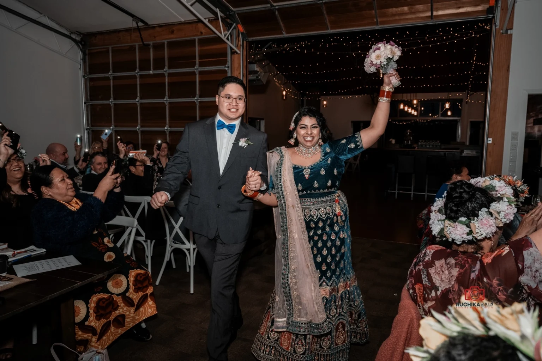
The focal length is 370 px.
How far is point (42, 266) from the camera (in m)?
1.89
